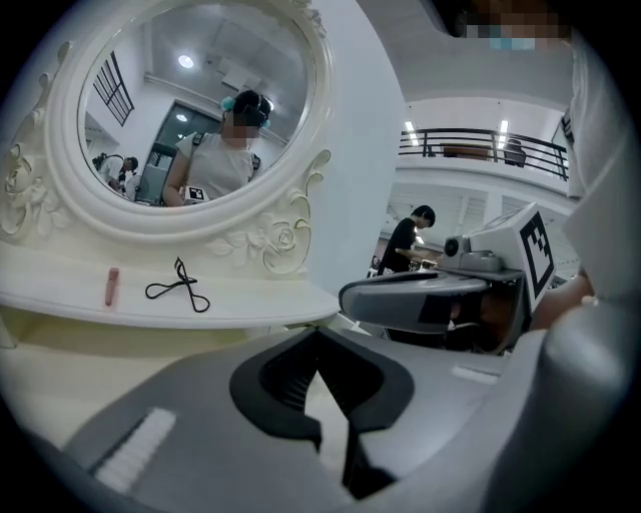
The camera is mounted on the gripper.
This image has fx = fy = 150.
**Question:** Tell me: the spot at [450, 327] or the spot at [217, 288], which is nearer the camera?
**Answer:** The spot at [450, 327]

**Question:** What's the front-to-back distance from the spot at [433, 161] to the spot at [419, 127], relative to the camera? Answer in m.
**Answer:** 0.410 metres

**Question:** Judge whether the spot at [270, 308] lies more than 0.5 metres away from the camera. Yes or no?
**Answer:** No

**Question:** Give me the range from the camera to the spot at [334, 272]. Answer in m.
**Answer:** 0.528 metres

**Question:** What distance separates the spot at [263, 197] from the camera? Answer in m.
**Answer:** 0.248 metres

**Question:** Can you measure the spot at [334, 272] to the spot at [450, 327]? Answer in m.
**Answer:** 0.455 metres

